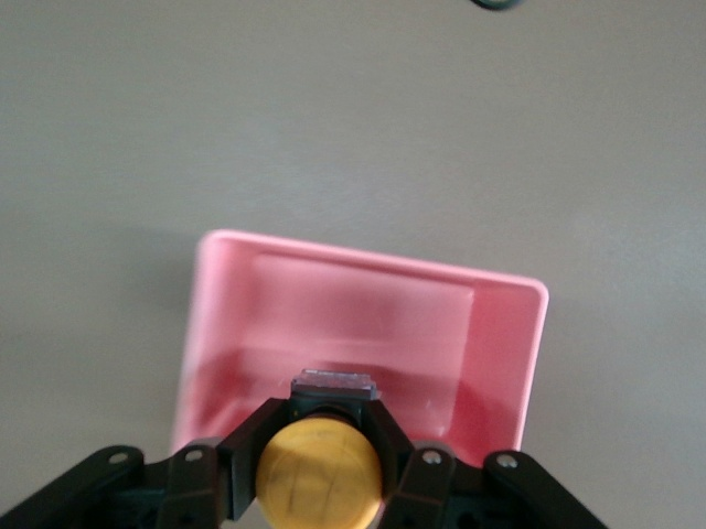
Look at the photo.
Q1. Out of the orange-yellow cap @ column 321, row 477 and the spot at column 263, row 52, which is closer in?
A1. The orange-yellow cap @ column 321, row 477 is nearer.

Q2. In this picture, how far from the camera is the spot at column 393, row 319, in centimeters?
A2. Approximately 25.0 cm.

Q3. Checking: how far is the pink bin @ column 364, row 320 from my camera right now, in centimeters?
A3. Roughly 24.9 cm.

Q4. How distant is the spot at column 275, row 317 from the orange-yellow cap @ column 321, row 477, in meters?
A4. I get 0.133 m.

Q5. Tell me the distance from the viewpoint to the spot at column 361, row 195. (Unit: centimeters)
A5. Maybe 24.6 cm.

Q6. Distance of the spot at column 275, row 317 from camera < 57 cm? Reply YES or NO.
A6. YES.

